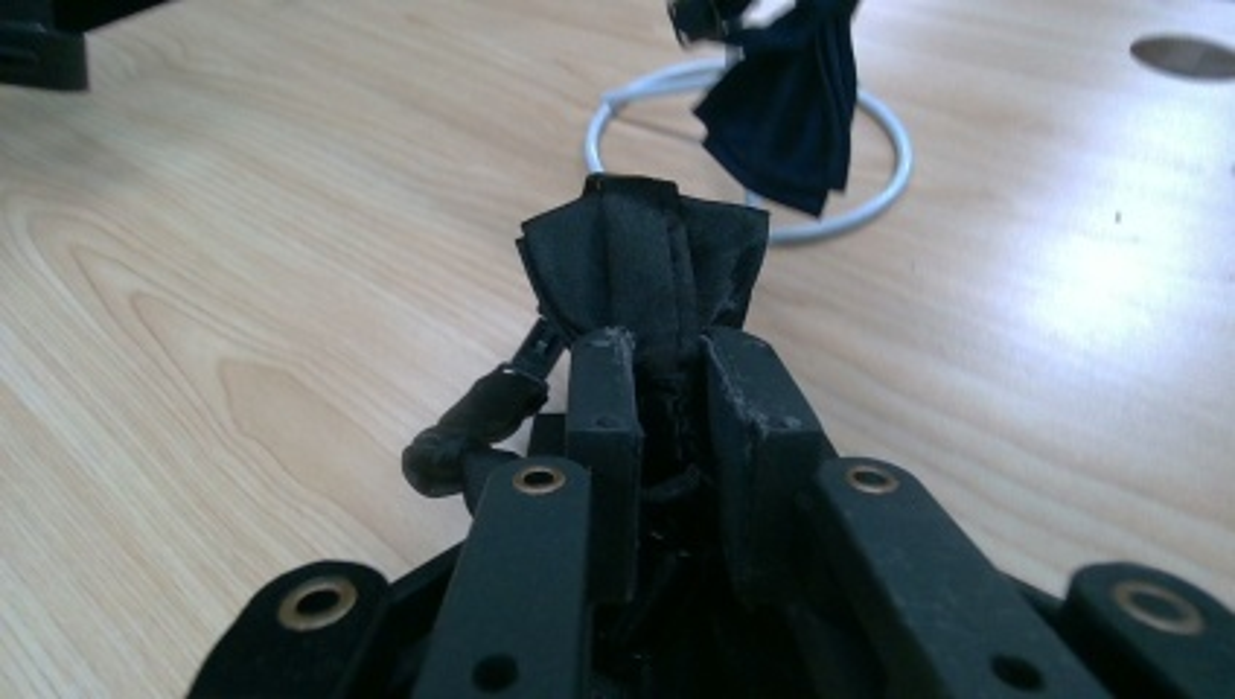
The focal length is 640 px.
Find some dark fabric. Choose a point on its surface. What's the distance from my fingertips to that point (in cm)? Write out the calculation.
Where the fingertips would meet: pixel (666, 386), depth ~ 11.2 cm
Dark fabric: pixel (773, 112), depth ~ 16.4 cm
Forward = object depth - fingertip depth = 16.4 - 11.2 = 5.2 cm
Right of the fingertips ~ 3.2 cm
Down from the fingertips ~ -6.8 cm
Straight-line distance = sqrt(forward**2 + right**2 + down**2) = sqrt(5.2**2 + 3.2**2 + (-6.8)**2) = 9.1 cm
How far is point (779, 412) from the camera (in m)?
0.079
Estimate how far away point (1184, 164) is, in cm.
25.1
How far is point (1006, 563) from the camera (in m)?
0.153
